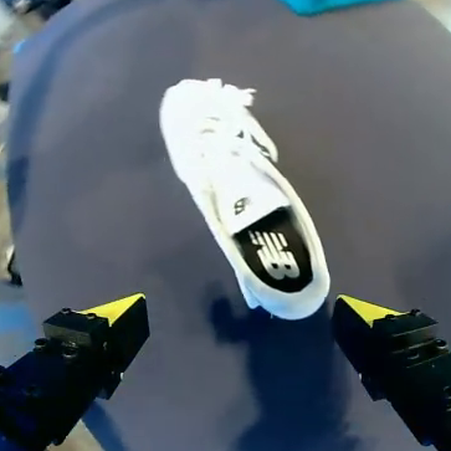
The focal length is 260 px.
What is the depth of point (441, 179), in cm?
28.1
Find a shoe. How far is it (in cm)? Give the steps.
Location: (223, 154)
Edge pixels: (204, 217), (286, 179)
Size in pixels = √((286 − 204)² + (217 − 179)²) = 90 px
Physical size ≈ 7.4 cm
Distance from the camera = focal length × physical size ÷ size in pixels = 260 × 7.4 ÷ 90 = 21.4 cm
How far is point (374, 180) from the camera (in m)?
0.291
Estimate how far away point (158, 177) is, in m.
0.321
